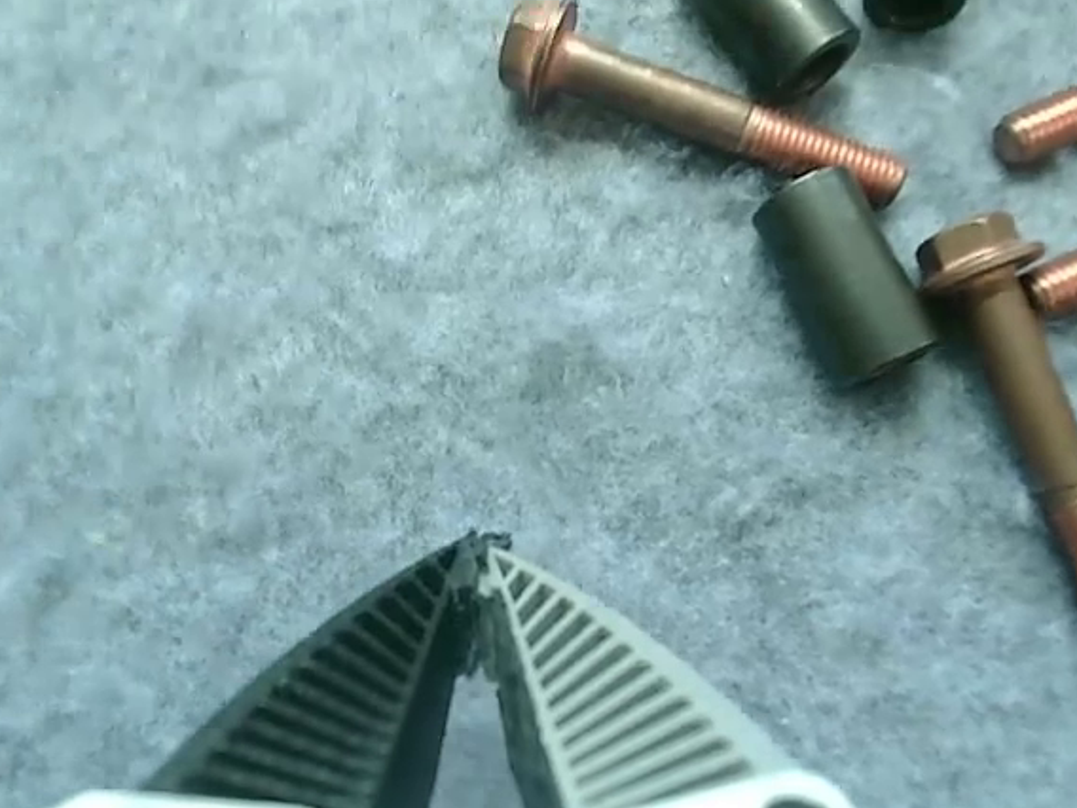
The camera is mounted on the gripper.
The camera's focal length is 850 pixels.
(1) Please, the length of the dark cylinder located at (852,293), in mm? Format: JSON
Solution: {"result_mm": 34}
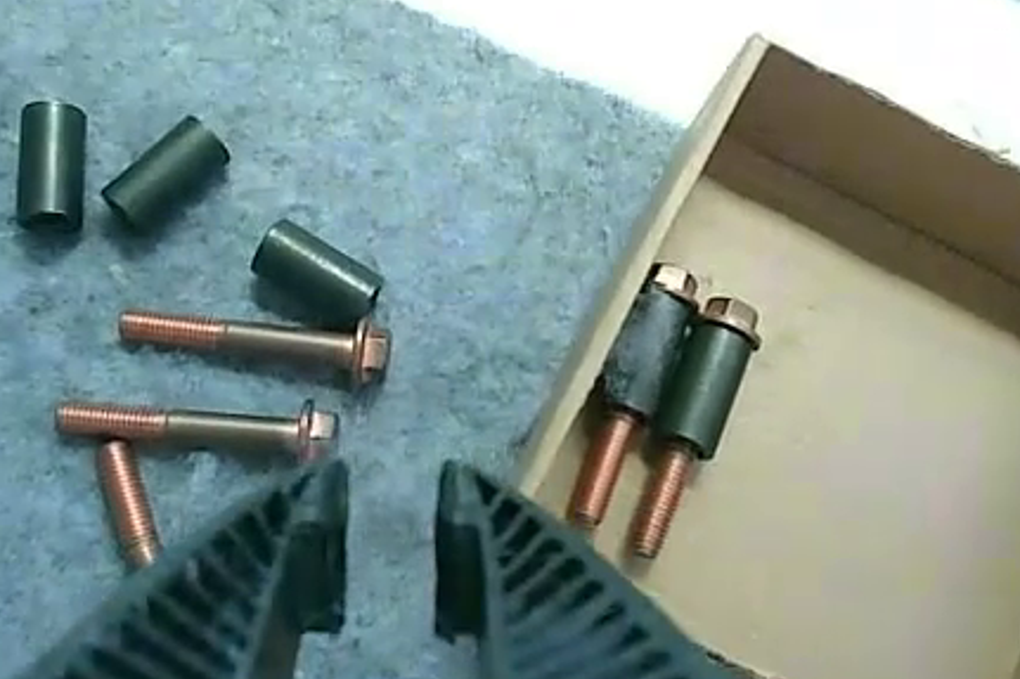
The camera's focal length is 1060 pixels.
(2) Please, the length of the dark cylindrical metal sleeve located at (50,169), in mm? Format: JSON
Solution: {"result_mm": 36}
